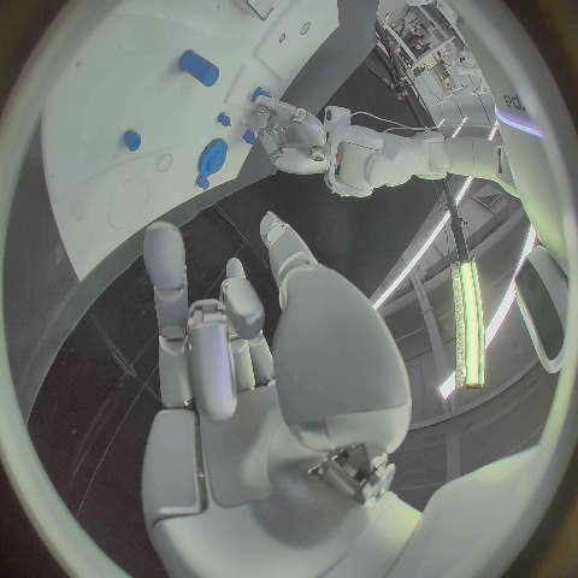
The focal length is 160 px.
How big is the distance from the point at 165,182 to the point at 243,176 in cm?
31.9

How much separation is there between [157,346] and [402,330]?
10.619 feet

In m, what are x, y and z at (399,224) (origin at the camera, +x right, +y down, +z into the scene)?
(0.892, -0.395, 1.038)

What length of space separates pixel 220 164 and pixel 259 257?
710 millimetres

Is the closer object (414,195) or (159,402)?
(159,402)

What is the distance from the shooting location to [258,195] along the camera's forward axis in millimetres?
875

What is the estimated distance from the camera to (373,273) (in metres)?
1.183

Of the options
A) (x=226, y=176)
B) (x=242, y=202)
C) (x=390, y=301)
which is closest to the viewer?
(x=226, y=176)

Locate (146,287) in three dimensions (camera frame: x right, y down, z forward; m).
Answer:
(-0.608, -0.003, 0.566)

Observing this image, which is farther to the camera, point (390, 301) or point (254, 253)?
point (390, 301)

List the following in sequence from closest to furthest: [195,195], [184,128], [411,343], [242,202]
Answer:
1. [184,128]
2. [195,195]
3. [242,202]
4. [411,343]

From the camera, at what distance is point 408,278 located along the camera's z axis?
260.7cm

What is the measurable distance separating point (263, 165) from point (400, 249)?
1188 millimetres

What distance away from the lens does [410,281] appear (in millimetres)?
2638

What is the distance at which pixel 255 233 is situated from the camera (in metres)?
0.952

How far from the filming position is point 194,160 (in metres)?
0.207

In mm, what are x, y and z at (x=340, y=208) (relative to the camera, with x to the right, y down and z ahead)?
(362, -409, 965)

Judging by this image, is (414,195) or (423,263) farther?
(423,263)

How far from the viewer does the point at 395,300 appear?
286.2 cm

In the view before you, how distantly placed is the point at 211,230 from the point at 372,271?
1163mm

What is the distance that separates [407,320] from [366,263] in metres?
2.110

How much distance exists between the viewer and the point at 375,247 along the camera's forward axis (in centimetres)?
109.8

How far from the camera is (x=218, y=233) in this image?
0.834 m
